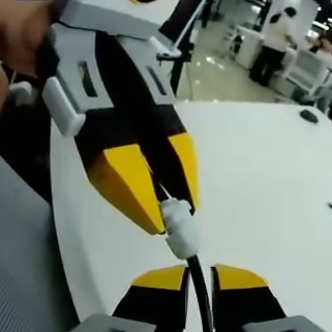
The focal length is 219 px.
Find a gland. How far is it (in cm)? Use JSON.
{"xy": [177, 224], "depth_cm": 10.4}
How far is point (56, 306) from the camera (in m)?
0.190
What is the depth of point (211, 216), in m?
0.362
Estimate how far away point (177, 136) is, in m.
0.126
